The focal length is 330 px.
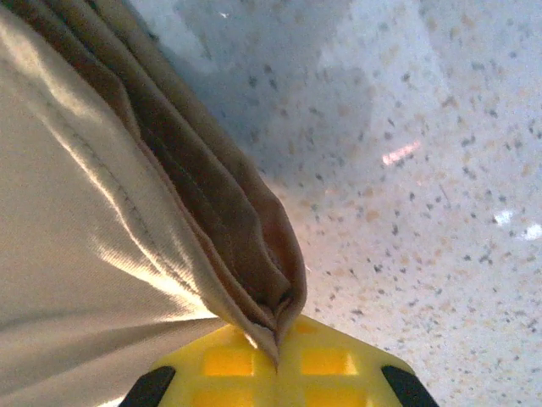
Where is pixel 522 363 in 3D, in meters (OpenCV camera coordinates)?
(0.111, 0.069, 0.145)

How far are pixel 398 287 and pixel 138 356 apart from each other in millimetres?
103

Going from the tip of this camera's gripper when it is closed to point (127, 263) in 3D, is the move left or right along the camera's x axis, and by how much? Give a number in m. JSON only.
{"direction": "left", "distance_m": 0.047}

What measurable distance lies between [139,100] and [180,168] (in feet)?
0.066

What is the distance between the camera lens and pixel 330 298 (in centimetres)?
12.5

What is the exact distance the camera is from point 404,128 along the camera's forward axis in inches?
3.56

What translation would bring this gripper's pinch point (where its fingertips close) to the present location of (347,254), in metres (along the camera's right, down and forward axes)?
(0.024, -0.018, 0.021)

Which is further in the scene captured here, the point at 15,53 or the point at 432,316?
the point at 432,316

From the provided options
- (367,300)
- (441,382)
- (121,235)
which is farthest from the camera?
(441,382)

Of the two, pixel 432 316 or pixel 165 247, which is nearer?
pixel 165 247

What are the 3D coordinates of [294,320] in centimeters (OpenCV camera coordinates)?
(0.6, 2.9, 8.4)

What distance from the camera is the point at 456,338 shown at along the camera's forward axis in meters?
0.137

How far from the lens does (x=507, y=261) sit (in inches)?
4.52

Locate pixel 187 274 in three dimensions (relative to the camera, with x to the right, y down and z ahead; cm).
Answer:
(-2.4, 1.9, 9.3)

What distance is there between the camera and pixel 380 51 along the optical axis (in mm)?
80

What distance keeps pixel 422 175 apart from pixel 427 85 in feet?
0.085

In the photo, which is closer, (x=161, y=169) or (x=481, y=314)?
(x=161, y=169)

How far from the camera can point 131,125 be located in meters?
0.084

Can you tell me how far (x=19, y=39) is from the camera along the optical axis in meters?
0.073

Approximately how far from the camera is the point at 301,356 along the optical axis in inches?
2.68

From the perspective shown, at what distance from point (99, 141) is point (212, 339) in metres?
0.055

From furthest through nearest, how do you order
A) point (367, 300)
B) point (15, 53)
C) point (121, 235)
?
1. point (367, 300)
2. point (121, 235)
3. point (15, 53)

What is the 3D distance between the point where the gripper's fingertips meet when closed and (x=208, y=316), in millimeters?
33

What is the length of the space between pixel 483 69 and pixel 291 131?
0.051 metres

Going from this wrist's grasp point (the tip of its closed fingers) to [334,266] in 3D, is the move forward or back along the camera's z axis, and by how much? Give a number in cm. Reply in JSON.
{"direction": "forward", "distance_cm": 2.4}

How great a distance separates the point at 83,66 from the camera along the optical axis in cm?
7.9
